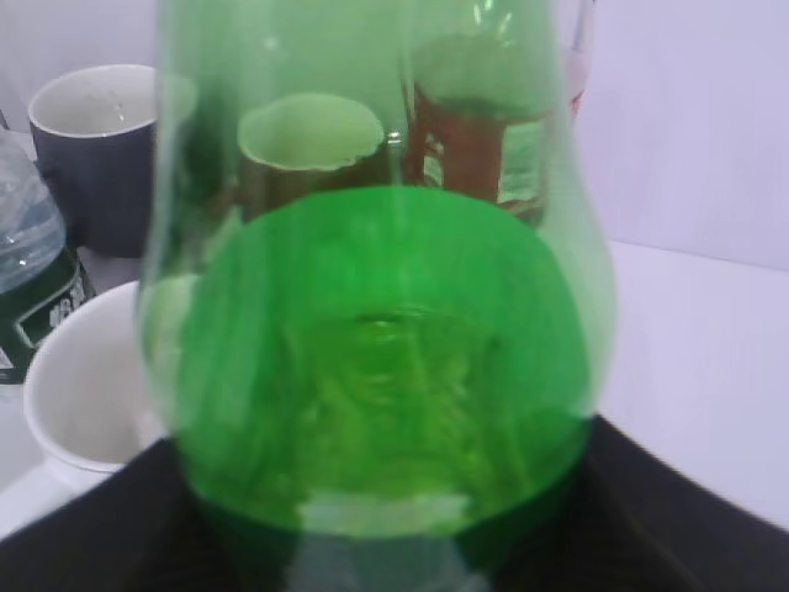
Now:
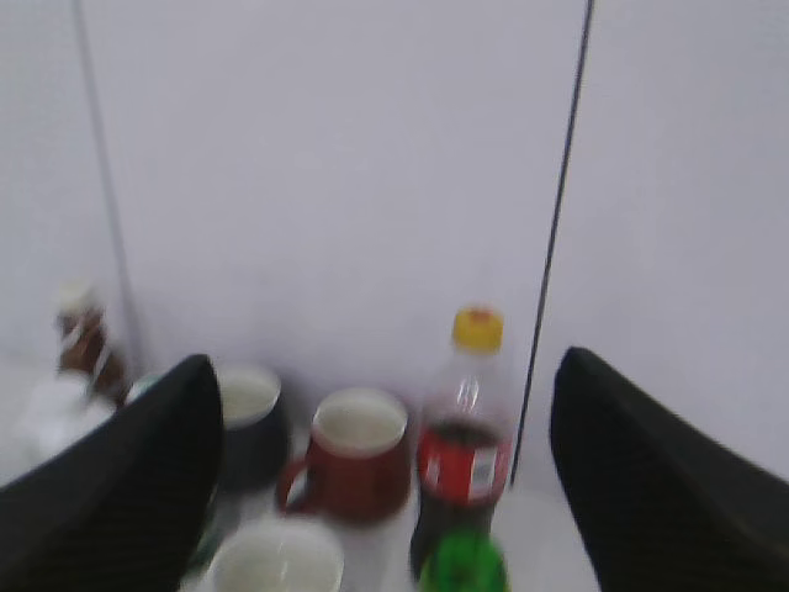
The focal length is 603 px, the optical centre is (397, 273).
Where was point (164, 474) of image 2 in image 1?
on the gripper
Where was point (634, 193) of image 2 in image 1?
out of view
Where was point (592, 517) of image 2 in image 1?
on the gripper
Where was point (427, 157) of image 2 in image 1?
out of view
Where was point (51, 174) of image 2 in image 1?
out of view
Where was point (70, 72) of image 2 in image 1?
out of view
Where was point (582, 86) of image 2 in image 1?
out of view
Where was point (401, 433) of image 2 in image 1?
[374, 150]
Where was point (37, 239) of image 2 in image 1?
out of view
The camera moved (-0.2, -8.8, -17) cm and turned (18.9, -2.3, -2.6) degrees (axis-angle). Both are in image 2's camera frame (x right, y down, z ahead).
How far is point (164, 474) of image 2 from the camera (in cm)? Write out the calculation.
Match in image 1: it moves with the camera, so can't triangulate
Depth ≈ 9.3 cm
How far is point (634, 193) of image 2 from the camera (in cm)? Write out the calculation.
Match in image 1: out of view, so can't triangulate
Depth ≈ 41.1 cm
